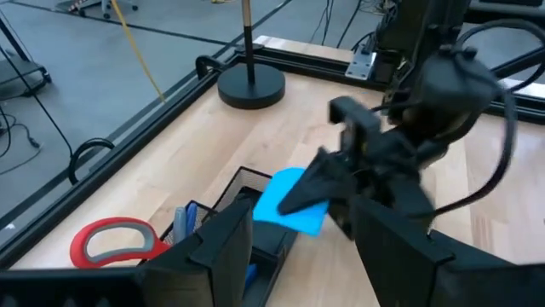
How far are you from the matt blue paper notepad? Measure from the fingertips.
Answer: 16.7 cm
